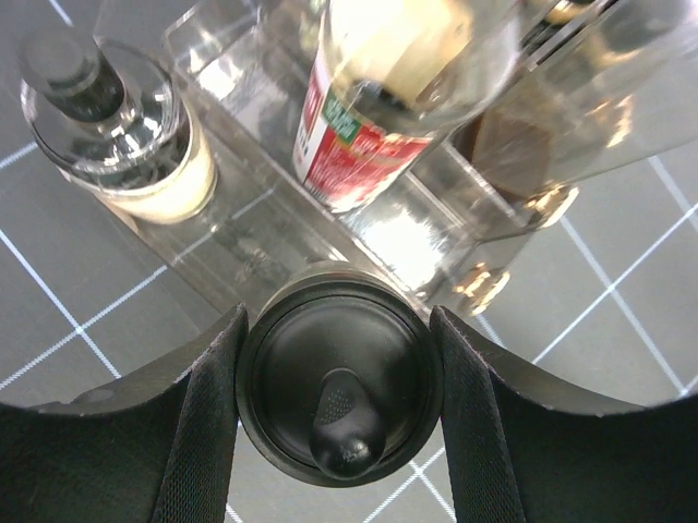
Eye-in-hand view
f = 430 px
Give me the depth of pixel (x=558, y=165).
27.1 centimetres

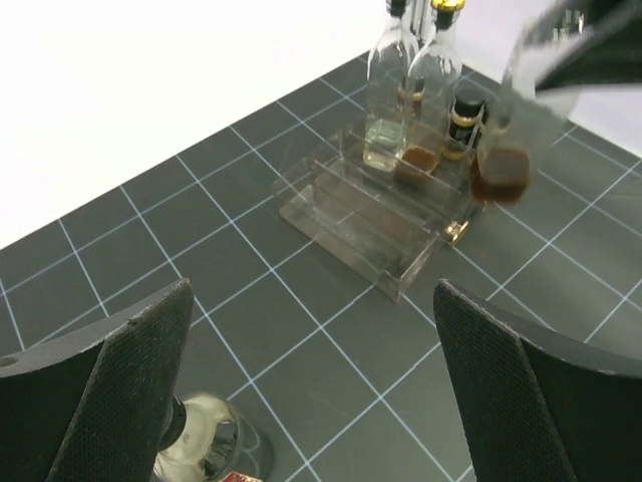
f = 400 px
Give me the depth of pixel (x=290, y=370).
46.4 centimetres

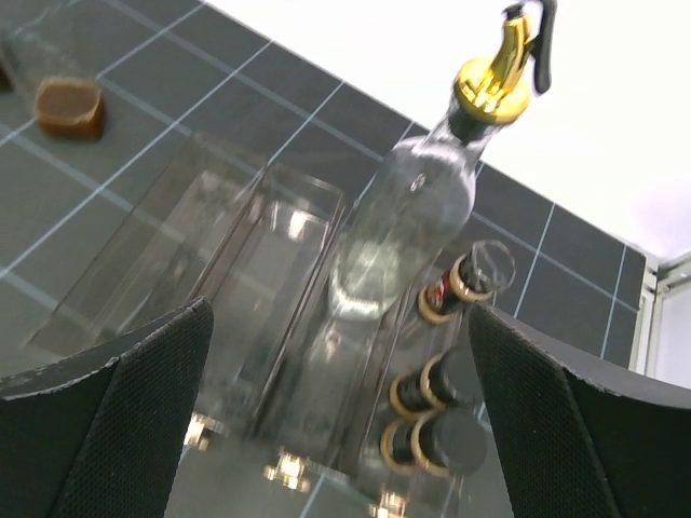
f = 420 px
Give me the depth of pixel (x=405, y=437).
31.3 centimetres

